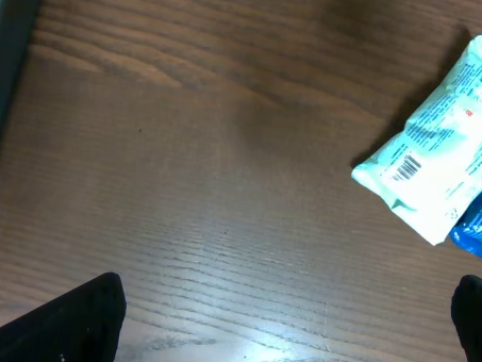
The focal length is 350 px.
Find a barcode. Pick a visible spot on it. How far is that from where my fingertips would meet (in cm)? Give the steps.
Where the fingertips would meet: at (283, 293), depth ≈ 9.5 cm
Barcode: at (410, 166), depth ≈ 24.0 cm
Ahead = object depth − fingertip depth = 24.0 − 9.5 = 14.5 cm
Right of the fingertips ≈ 8.6 cm
Down from the fingertips ≈ -3.7 cm
Total distance = √(ahead² + right² + down²) = √(14.5² + 8.6² + (-3.7)²) = 17.3 cm
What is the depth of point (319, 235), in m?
0.264
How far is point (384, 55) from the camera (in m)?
0.266
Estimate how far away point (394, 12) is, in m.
0.267
